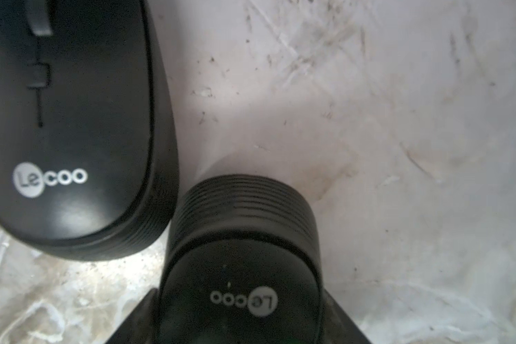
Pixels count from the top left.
From the end effector fingertips to the black mouse at (x=75, y=156) it is 0.077 m.
